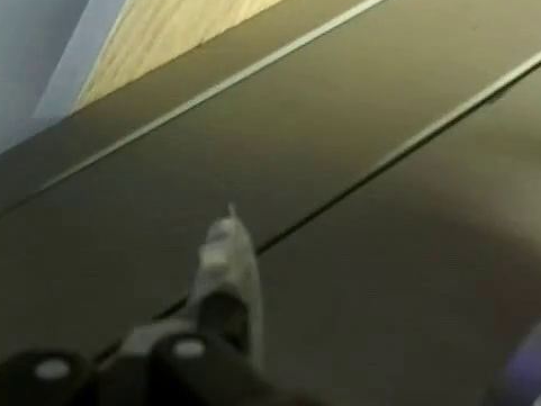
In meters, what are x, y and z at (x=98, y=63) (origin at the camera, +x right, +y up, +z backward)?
(-0.070, 0.057, -0.335)

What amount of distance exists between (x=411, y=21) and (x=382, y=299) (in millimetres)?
152

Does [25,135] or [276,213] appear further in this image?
[25,135]

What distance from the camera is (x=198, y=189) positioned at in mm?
264

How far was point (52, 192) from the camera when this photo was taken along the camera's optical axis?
0.285 m

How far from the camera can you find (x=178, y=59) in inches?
13.74

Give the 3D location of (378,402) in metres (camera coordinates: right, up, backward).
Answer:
(0.023, -0.043, -0.179)

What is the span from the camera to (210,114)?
0.303 metres

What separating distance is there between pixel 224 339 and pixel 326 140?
14.7 cm

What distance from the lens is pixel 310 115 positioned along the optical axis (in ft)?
0.925

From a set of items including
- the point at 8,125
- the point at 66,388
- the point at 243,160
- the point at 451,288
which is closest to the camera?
the point at 66,388

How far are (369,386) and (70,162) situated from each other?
0.523 feet

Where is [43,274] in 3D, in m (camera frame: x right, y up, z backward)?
(-0.068, -0.022, -0.247)

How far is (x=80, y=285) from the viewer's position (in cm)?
23.8

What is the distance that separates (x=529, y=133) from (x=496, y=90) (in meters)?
0.028

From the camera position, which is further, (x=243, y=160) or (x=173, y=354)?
(x=243, y=160)

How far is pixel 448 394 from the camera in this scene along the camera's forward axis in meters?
0.176

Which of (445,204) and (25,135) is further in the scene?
(25,135)

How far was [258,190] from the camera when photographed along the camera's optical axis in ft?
0.832

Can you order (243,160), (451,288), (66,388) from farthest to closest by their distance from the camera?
(243,160) > (451,288) > (66,388)

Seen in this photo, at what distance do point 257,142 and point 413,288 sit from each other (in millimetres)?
94

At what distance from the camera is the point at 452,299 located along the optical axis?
198 mm

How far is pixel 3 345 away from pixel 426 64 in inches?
6.59
